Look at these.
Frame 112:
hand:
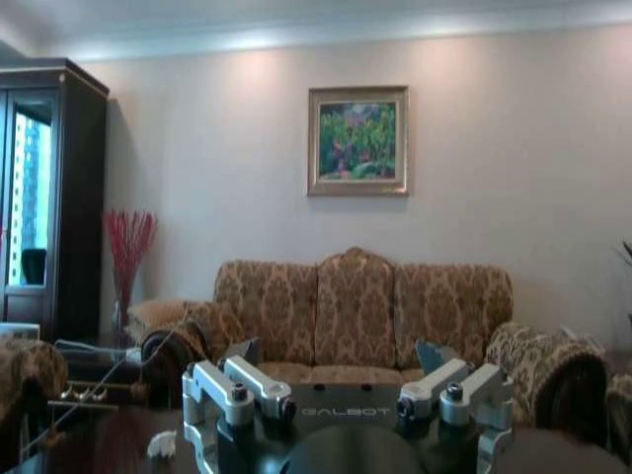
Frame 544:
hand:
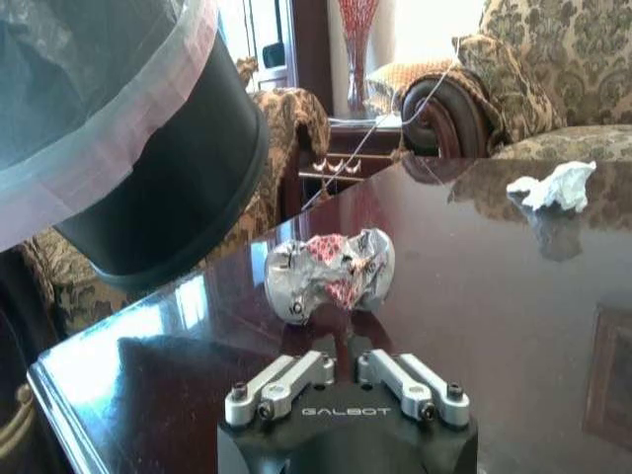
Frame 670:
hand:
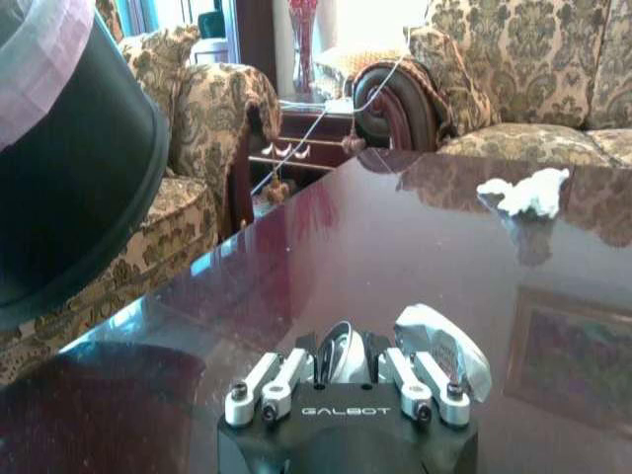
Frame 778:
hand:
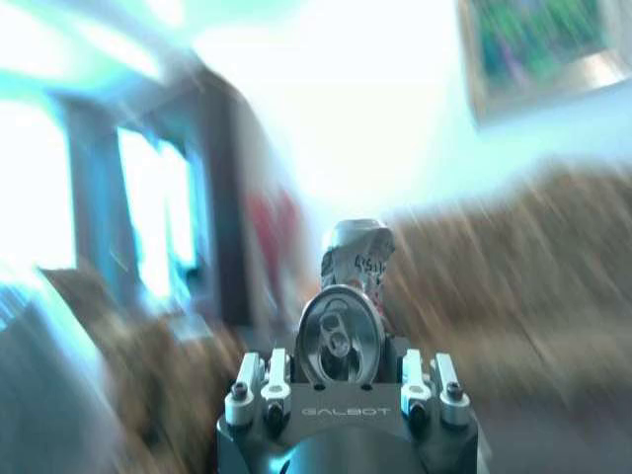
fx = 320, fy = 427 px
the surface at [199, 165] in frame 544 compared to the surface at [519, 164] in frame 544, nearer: surface at [199, 165] in frame 544
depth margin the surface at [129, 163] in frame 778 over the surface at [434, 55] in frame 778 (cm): 61
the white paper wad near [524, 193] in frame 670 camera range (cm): 43
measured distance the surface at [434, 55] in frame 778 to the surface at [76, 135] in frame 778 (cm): 301
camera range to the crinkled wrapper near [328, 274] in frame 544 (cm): 25
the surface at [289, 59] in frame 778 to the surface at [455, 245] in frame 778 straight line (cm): 166
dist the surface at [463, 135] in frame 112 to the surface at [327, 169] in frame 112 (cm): 104
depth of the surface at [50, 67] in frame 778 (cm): 272
